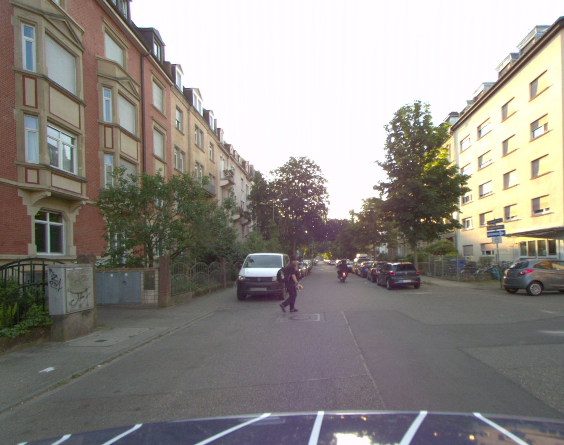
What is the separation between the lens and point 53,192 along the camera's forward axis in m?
13.8

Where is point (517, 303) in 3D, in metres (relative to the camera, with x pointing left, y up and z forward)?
(-8.49, -2.86, 9.62)

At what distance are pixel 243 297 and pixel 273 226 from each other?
922 inches

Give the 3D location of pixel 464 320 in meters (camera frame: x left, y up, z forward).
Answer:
(-4.87, -2.58, 7.23)

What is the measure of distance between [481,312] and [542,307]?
244 centimetres

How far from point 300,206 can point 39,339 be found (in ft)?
104

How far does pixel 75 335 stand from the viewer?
6.54m

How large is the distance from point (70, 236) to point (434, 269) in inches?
882

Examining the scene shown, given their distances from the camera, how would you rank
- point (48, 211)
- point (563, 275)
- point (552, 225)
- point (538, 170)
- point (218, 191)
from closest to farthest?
point (563, 275) → point (48, 211) → point (552, 225) → point (538, 170) → point (218, 191)

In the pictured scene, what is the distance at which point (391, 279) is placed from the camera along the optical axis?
14.9 metres

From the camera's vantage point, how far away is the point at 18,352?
5.74 meters

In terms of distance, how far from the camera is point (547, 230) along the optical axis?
57.3 feet

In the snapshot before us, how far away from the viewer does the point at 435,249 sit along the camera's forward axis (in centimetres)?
3051

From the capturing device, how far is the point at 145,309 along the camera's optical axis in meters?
10.7

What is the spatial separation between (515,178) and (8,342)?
29.5 m

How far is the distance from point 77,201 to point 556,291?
810 inches

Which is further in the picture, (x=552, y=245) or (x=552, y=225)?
(x=552, y=245)

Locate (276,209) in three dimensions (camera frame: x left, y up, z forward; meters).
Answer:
(0.36, 1.56, 39.98)

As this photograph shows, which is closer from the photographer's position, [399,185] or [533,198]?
[399,185]

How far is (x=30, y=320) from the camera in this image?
605cm

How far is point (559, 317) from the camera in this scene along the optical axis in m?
7.04

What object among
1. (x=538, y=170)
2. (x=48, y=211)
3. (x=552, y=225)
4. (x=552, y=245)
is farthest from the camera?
(x=552, y=245)
